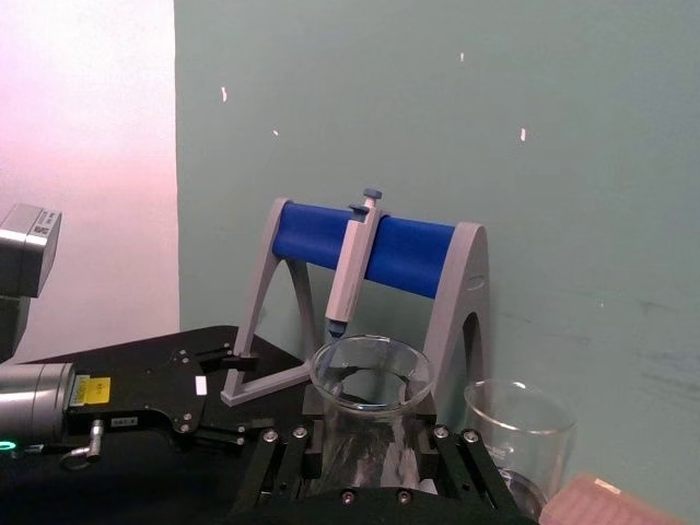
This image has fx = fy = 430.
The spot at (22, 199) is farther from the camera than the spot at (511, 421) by 421 millimeters.
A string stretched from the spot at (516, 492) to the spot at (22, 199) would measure 971 millimeters.
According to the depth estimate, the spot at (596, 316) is 389 millimeters from the camera.
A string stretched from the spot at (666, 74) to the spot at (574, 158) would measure 87 millimeters.
